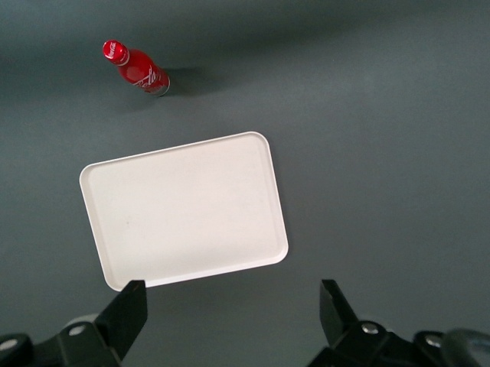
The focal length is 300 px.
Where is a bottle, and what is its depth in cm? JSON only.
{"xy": [136, 68], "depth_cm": 43.8}
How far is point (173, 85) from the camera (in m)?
0.564
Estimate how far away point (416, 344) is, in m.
0.089
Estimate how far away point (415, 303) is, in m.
0.608
